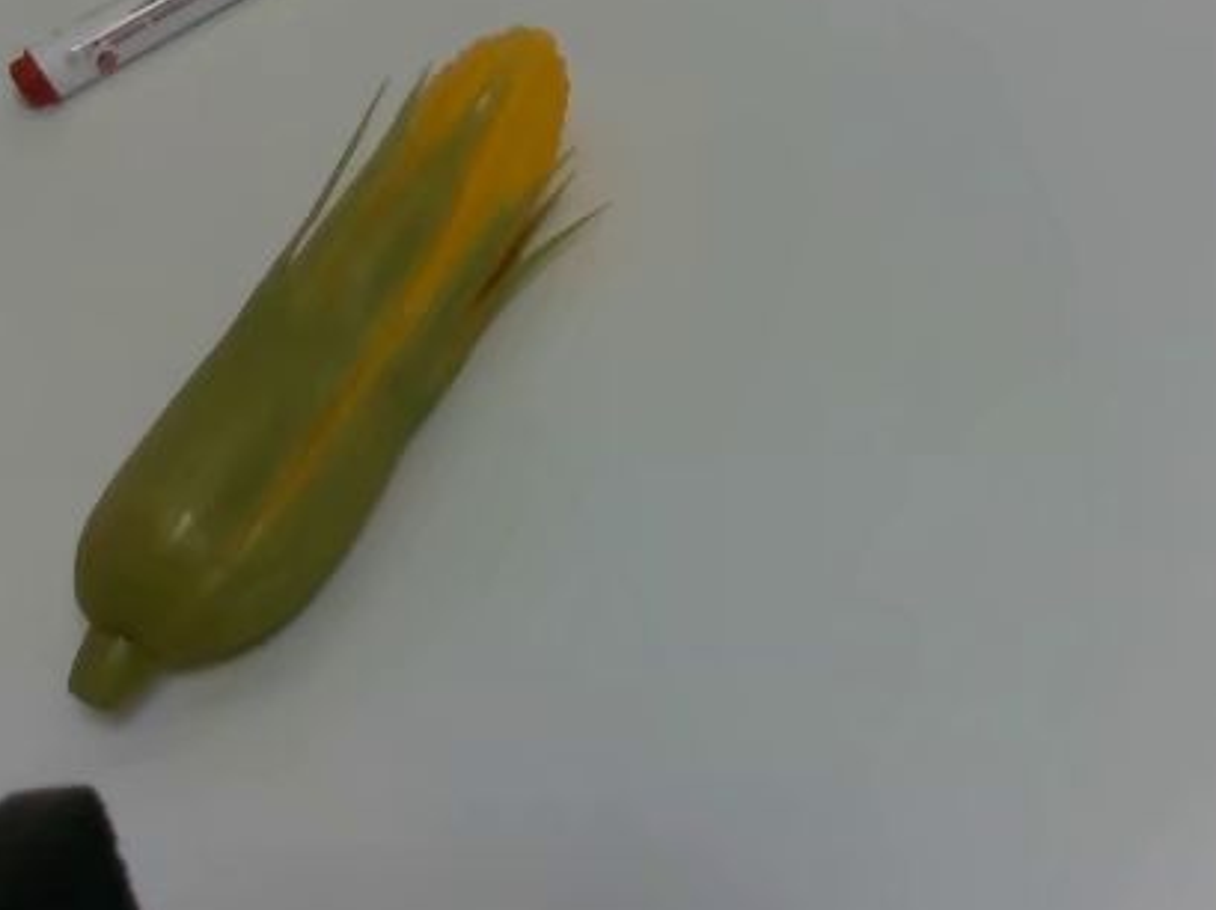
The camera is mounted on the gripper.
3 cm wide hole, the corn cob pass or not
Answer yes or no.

no

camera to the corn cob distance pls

Seen from the camera, the corn cob lies at a depth of 43.0 cm.

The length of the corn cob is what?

The estimated length of the corn cob is 20.3 cm.

